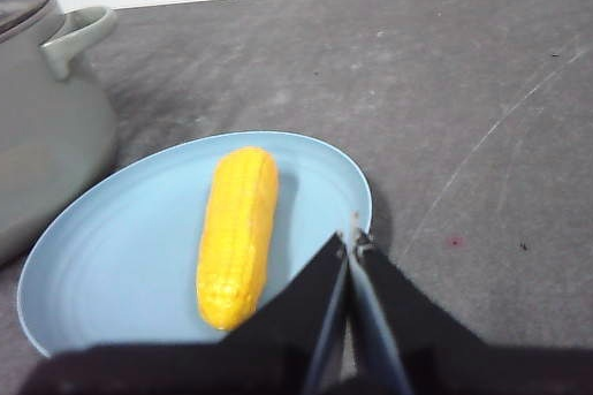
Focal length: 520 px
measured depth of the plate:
0.309m
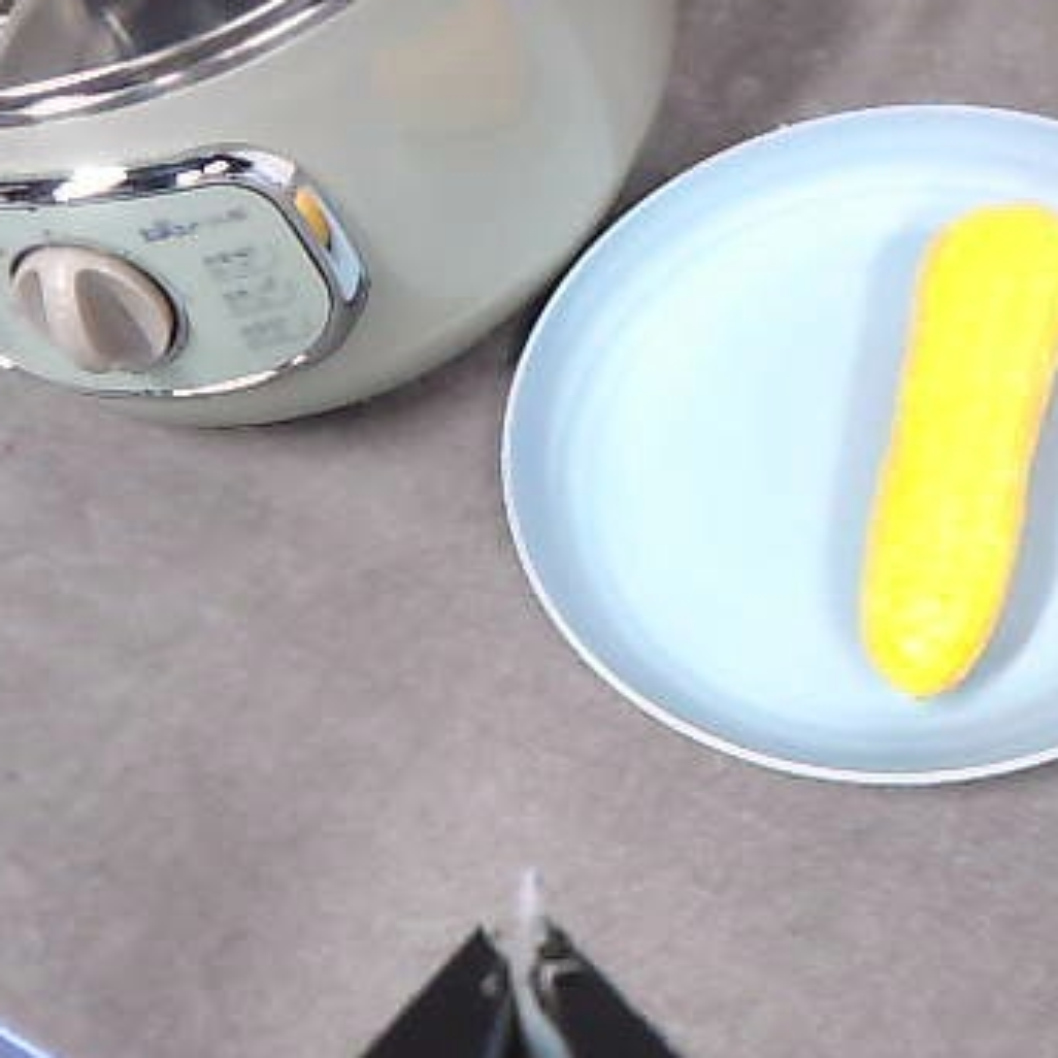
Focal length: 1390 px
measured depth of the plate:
0.396m
